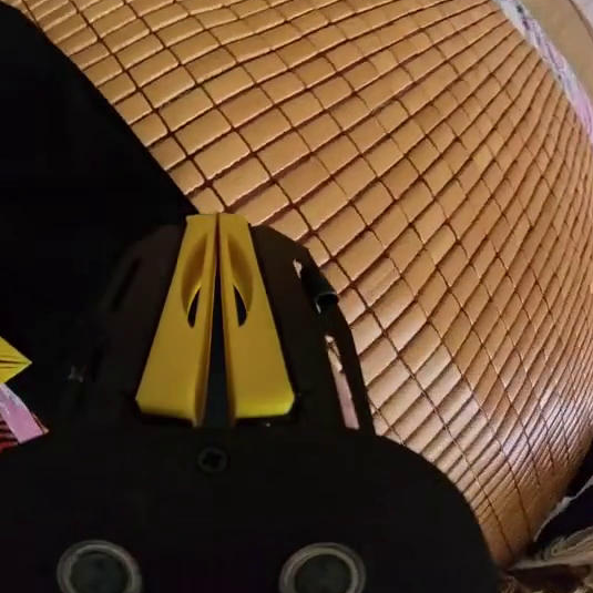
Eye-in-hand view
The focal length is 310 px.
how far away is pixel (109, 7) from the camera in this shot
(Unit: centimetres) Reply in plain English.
Along the camera's viewing axis, pixel (109, 7) is 18.9 centimetres out.

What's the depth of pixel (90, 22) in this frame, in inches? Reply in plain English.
Pixel (90, 22) lies at roughly 7.3 inches from the camera.

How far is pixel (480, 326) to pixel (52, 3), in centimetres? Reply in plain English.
The segment joining pixel (480, 326) and pixel (52, 3) has a length of 59.7 centimetres.

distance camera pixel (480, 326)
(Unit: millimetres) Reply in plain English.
The camera sees pixel (480, 326) at a depth of 319 millimetres.

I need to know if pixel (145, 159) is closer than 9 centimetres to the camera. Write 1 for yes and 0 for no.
0

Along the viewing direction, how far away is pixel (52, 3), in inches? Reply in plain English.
The estimated depth of pixel (52, 3) from the camera is 6.5 inches.

